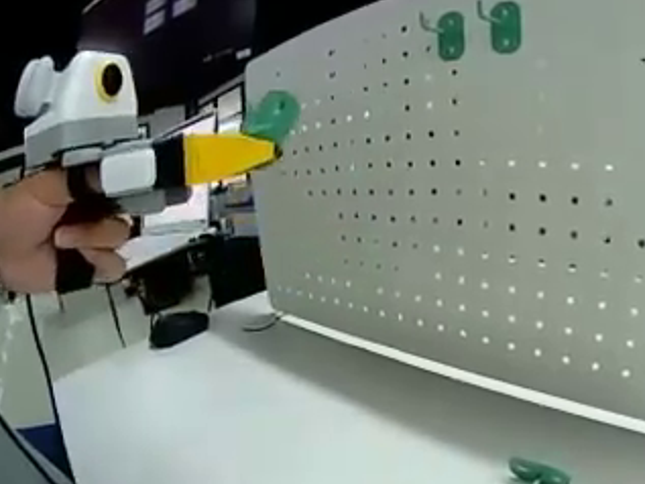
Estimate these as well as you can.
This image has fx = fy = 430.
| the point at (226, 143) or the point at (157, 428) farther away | The point at (157, 428). |
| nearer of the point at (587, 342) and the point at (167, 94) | The point at (587, 342). |
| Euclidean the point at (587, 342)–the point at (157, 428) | 41 cm. |
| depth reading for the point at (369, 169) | 43 cm. |
